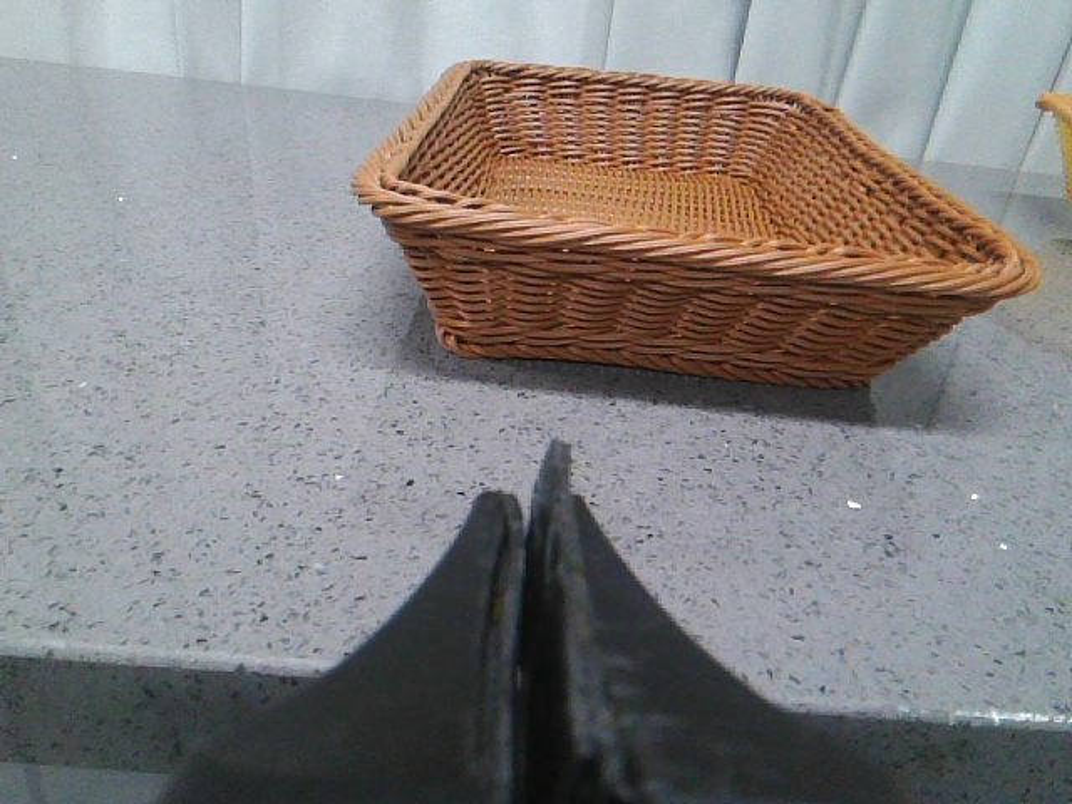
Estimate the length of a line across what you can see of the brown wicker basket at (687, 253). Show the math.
Real size ≈ 23.2 cm
Opposite edges: (357, 198), (1032, 255)
Size in the image = √((1032 - 357)² + (255 - 198)²) = 677 px
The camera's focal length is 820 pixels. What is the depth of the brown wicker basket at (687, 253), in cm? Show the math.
Distance from the camera = focal length · real size / size in the image = 820 · 23.2 / 677 = 28.1 cm
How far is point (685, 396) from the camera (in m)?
0.31
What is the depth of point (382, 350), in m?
0.32
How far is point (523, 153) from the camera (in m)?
0.56
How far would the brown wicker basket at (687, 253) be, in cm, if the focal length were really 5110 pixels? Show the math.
Distance from the camera = focal length · real size / size in the image = 5110 · 23.2 / 677 = 175.1 cm
